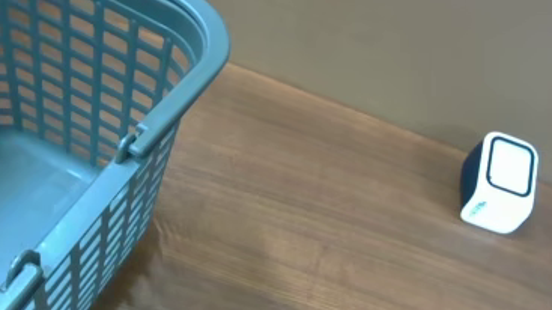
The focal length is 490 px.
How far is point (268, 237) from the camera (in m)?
0.630
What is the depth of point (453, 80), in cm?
72.9
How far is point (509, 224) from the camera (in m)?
0.713
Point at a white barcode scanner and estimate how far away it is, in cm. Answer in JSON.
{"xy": [501, 167], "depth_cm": 70.3}
